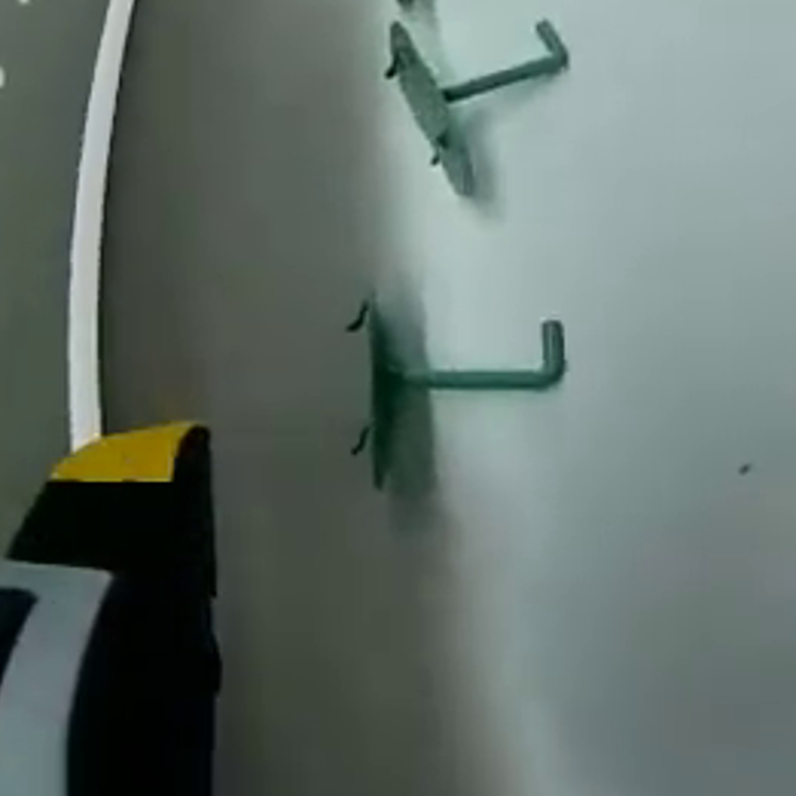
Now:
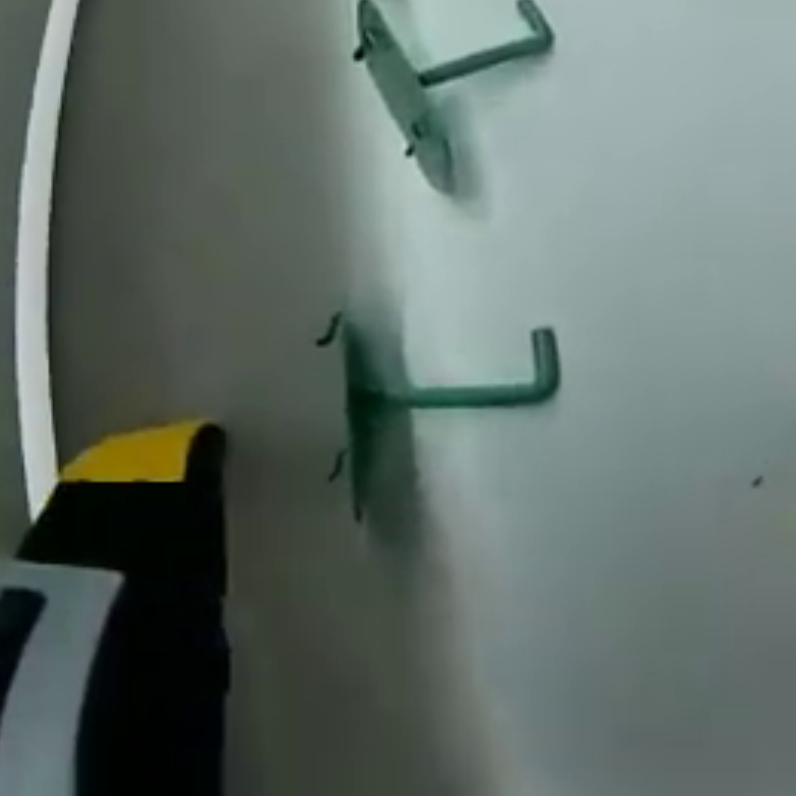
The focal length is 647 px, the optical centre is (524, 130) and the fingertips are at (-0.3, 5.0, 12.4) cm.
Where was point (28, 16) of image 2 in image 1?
[85, 35]
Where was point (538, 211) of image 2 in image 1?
[551, 215]
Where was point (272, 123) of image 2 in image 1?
[311, 135]
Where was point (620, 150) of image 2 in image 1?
[628, 161]
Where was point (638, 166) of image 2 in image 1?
[644, 175]
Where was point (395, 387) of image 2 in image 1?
[415, 369]
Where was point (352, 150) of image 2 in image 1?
[383, 163]
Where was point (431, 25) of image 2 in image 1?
[456, 46]
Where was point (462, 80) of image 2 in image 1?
[483, 96]
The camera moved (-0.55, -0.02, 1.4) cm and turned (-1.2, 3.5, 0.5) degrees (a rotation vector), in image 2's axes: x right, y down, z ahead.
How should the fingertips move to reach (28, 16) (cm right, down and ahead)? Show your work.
Same point in image 1: (85, 35)
Lens distortion: too large to triangulate
Depth by eye ~ 13.7 cm
Right of the camera ~ -13.6 cm
Down from the camera ~ -3.1 cm
Offset = (right, down, depth) - fingertips = (-13.6, -3.1, 13.7) - (-0.3, 5.0, 12.4) = (-13.3, -8.1, 1.3) cm
Between the fingers? no
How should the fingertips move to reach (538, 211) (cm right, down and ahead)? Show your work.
Same point in image 1: (551, 215)
Lens distortion: small
With the camera's turn undone = (551, 215) rotated by (1.2, -3.5, -0.5) degrees = (512, 201)
Shift in x = 512 - 538 = -26 px
Pixels from centre = 512 - 524 = -12 px
Depth = (focal length * move right - pixels from centre * move ahead) / shift = (647 * (-0.55) - (-12) * 1.4) / (-26) = (-355.85 - (-16.8)) / (-26) = -339.05 / (-26) = 13.0 cm
Right of the camera = (x - centre x) * depth / focal length = (538 - 524) * 13.0 / 647 = 0.3 cm
Down from the camera = (y - centre y) * depth / focal length = (211 - 130) * 13.0 / 647 = 1.6 cm
Offset = (right, down, depth) - fingertips = (0.3, 1.6, 13.0) - (-0.3, 5.0, 12.4) = (0.6, -3.4, 0.6) cm
Between the fingers? no
